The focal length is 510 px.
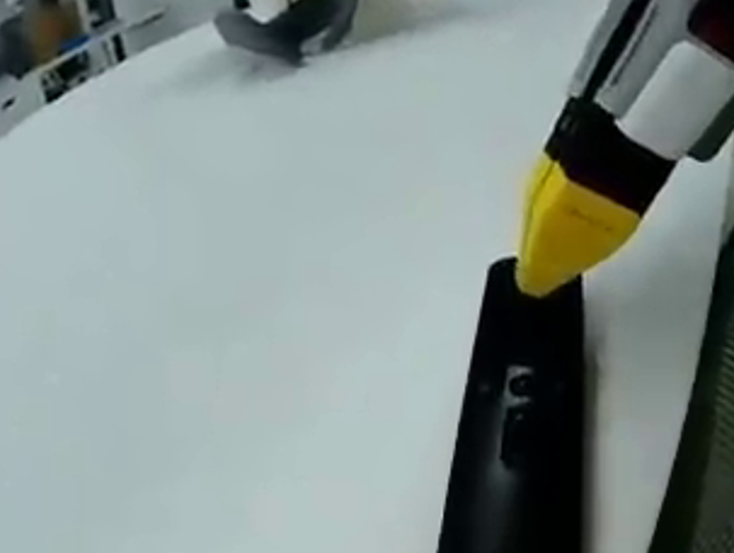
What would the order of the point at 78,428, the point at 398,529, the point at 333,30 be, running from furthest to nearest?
the point at 333,30 > the point at 78,428 > the point at 398,529

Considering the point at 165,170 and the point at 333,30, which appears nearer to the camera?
the point at 165,170

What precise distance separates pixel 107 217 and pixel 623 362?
1.121 feet

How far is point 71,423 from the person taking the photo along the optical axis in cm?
19.7

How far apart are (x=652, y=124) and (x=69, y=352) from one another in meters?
0.269

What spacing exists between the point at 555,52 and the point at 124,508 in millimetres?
519

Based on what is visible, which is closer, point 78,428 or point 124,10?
point 78,428

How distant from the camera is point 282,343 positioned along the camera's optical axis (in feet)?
0.678

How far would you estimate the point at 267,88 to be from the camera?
19.16 inches

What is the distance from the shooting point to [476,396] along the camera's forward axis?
0.452 feet

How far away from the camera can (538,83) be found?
394mm

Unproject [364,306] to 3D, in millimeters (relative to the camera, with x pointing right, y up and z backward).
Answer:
(-1, -13, -214)

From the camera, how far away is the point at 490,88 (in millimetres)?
394

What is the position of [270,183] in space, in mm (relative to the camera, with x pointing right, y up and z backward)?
(-63, 59, -318)

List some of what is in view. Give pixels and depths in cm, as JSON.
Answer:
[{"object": "white table", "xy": [141, 401], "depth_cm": 19.8}, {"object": "slim black remote control", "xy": [509, 474], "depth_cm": 11.5}]

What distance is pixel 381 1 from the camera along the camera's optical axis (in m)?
0.599

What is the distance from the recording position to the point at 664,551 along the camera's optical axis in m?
0.117

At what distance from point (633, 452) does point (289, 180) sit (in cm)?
25.0
